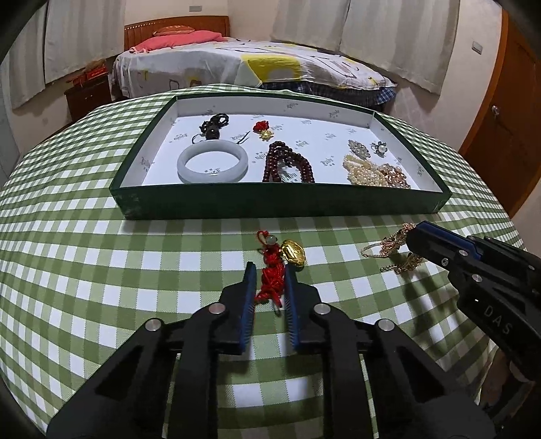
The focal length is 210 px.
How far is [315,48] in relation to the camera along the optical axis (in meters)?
1.370

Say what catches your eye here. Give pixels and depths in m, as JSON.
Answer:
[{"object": "red tassel", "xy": [268, 279], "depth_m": 0.123}]

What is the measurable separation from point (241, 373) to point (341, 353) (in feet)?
0.213

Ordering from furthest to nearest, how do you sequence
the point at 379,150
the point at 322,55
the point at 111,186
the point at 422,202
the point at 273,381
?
the point at 322,55, the point at 379,150, the point at 422,202, the point at 111,186, the point at 273,381

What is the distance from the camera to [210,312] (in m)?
0.073

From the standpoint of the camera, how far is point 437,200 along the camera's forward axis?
17.2 centimetres

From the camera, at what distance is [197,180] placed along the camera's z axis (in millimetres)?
168

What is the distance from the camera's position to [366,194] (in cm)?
15.0

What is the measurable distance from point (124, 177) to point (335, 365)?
17.9cm

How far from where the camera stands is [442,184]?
18.3 centimetres

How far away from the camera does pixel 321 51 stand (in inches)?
53.57

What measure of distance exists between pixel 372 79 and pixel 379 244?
4.355 ft

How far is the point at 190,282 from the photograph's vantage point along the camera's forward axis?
11.9 cm

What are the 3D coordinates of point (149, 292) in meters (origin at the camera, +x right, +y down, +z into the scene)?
(-0.076, 0.047, 0.109)

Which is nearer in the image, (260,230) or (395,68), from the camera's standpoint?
(260,230)

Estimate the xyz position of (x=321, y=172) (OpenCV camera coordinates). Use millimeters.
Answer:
(52, -47, 207)

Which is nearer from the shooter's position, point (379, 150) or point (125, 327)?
point (125, 327)

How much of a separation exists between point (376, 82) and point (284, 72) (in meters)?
0.904
